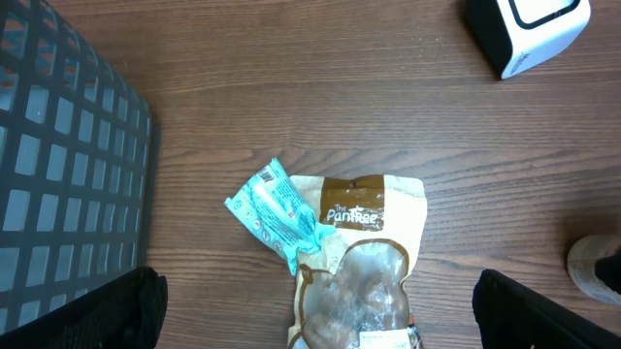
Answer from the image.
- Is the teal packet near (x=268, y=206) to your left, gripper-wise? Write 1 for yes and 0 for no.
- 1
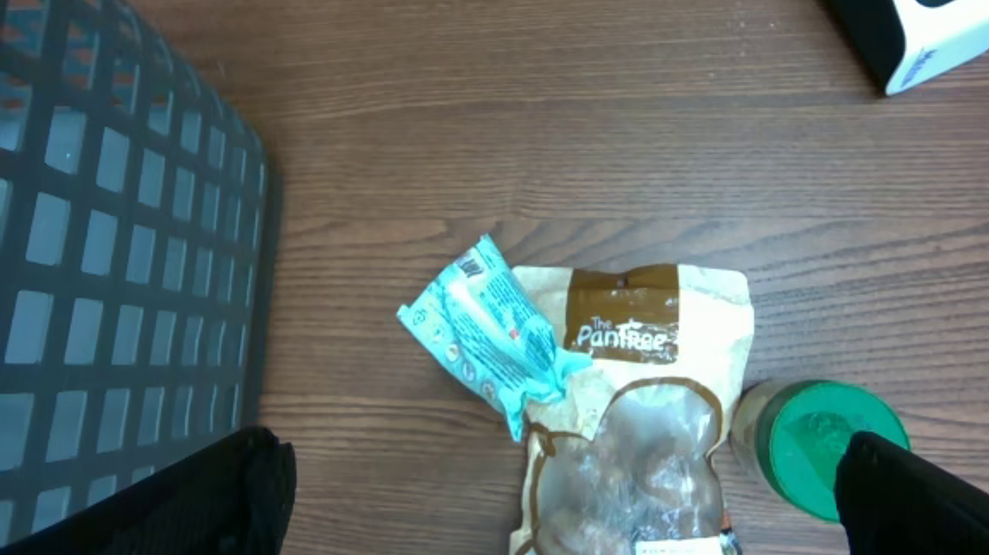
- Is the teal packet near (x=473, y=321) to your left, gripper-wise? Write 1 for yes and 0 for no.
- 1
